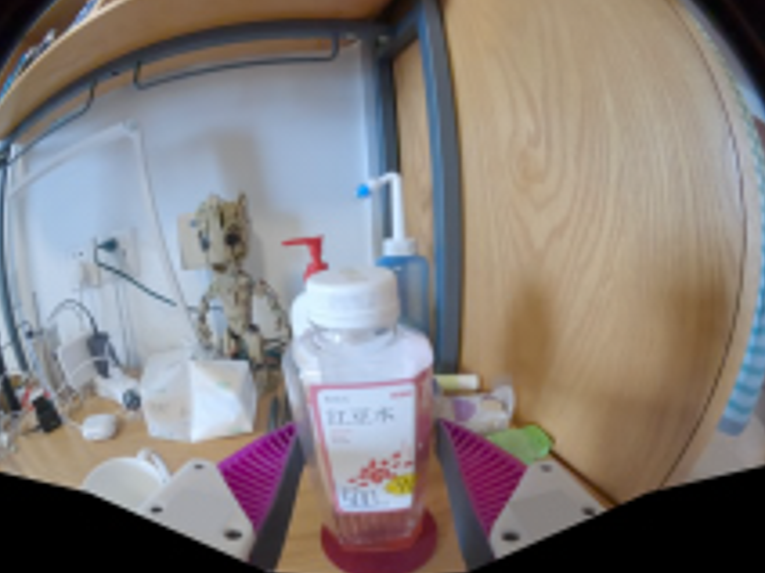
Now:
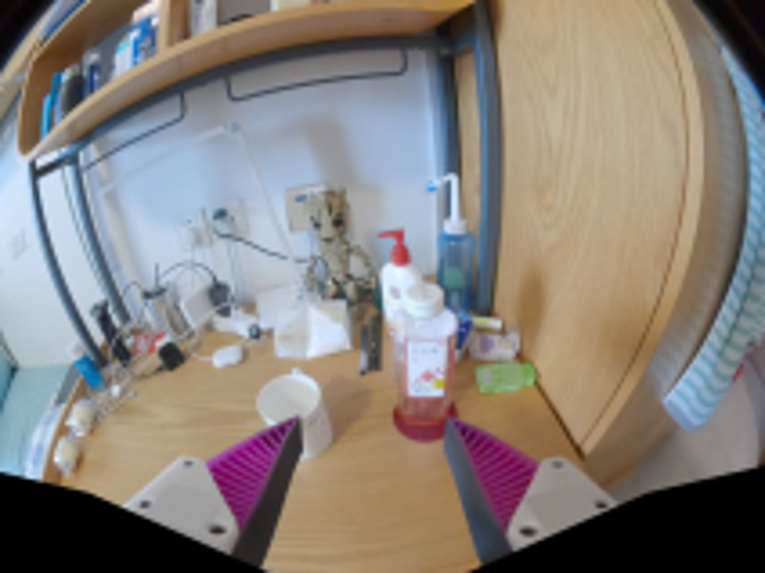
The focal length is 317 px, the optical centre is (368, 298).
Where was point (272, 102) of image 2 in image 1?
[184, 110]
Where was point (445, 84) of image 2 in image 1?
[382, 88]
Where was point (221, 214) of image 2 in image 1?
[111, 245]
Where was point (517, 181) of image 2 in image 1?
[486, 163]
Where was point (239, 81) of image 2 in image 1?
[157, 86]
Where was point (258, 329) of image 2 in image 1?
[134, 396]
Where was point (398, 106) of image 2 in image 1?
[327, 117]
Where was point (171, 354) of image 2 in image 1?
[45, 412]
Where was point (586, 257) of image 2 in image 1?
[619, 222]
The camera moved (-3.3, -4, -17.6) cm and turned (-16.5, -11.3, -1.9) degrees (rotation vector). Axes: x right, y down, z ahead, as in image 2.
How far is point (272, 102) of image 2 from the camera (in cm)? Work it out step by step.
Match in image 1: (184, 110)
Lens distortion: too large to triangulate
Depth ≈ 49.6 cm
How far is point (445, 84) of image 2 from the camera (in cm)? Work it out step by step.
Match in image 1: (382, 88)
Lens distortion: too large to triangulate
Depth ≈ 46.6 cm
